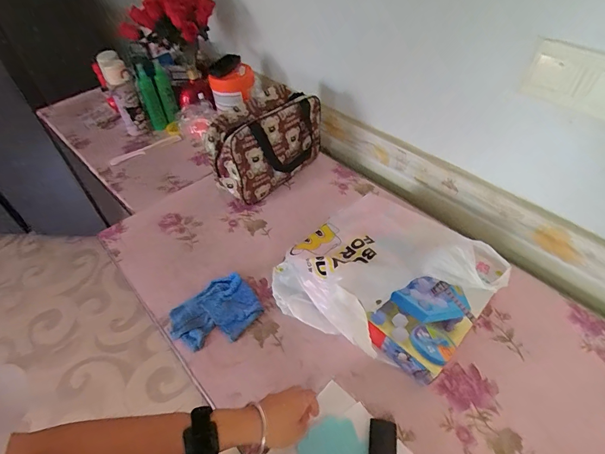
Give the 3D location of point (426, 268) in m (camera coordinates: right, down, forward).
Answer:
(0.208, 0.069, 0.604)

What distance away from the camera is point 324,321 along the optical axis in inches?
25.58

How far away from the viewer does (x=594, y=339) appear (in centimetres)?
61.5

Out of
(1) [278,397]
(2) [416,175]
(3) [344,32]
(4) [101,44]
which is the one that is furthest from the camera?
(3) [344,32]

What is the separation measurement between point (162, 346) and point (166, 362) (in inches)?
2.76

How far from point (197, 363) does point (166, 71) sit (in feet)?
2.830

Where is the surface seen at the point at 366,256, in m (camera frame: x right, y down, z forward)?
(0.113, 0.051, 0.633)

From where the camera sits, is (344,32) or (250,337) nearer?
(250,337)

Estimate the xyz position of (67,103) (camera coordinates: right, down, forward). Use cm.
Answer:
(-79.1, -41.3, 121.1)

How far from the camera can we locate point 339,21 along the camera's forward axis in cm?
119.6

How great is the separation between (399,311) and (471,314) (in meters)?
0.119

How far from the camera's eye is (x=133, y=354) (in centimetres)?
148.0

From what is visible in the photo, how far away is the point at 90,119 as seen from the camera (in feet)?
3.940

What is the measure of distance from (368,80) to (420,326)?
1.117 m

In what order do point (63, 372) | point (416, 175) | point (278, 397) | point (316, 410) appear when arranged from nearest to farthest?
point (278, 397), point (316, 410), point (416, 175), point (63, 372)

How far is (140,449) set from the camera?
14.67 inches

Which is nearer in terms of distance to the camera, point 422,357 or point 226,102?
point 422,357

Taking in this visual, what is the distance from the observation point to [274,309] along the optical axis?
0.677 metres

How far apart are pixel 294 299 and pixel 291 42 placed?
0.911 meters

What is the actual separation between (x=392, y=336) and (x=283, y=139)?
49.3 centimetres

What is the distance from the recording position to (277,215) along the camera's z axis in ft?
2.792

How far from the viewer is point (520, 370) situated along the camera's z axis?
0.594 metres

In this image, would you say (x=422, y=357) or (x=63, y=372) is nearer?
(x=422, y=357)
